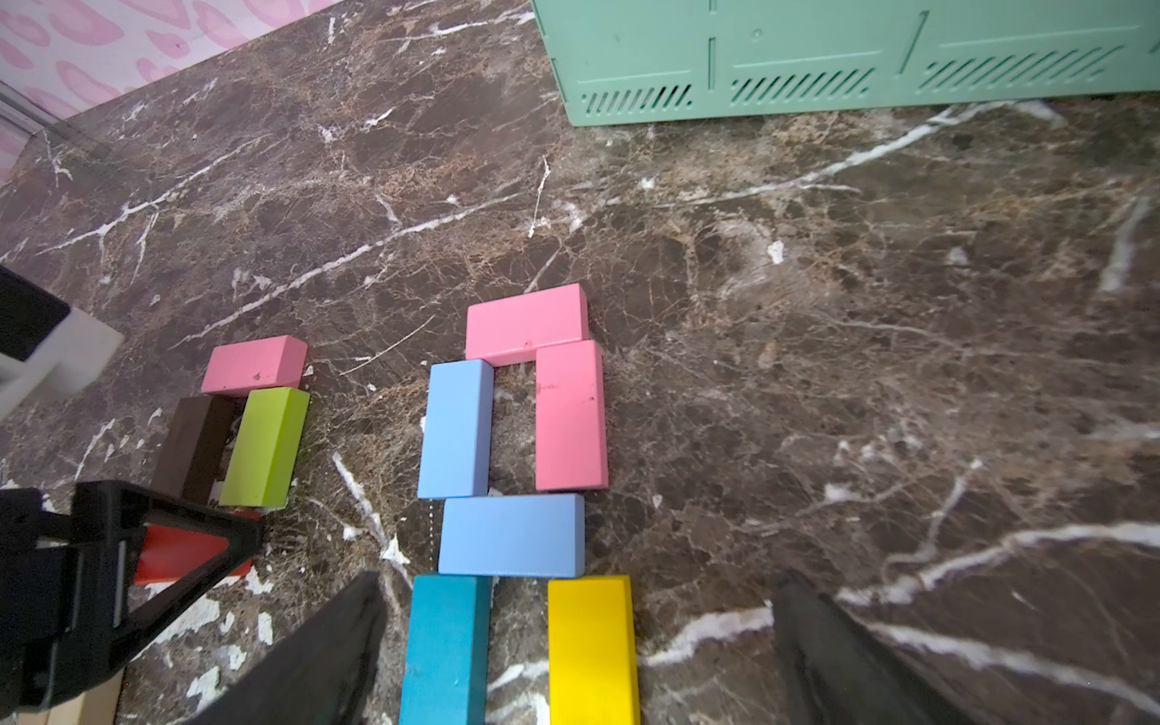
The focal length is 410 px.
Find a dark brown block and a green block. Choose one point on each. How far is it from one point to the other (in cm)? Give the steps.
Dark brown block: pixel (183, 474), depth ≈ 23.1 cm
Green block: pixel (260, 472), depth ≈ 21.6 cm
Offset in the image plane ≈ 5.6 cm
Depth offset = 23.1 − 21.6 = 1.5 cm
Distance = √(offset in the image plane² + depth offset²) = √(5.6² + 1.5²) = 5.8 cm
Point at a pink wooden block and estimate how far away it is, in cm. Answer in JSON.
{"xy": [260, 364], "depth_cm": 24.2}
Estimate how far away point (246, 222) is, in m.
0.320
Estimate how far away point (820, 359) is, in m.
0.170
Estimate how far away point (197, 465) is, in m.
0.235
